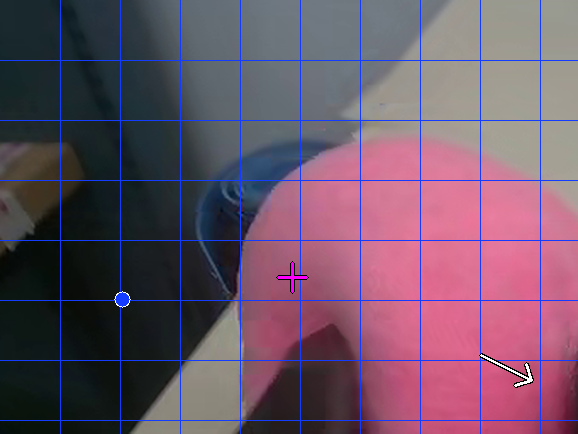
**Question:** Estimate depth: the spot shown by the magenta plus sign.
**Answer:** about 9.8 cm

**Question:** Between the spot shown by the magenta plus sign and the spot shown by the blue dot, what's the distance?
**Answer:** about 86.4 cm

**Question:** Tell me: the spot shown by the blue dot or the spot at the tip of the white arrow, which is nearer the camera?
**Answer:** the spot at the tip of the white arrow

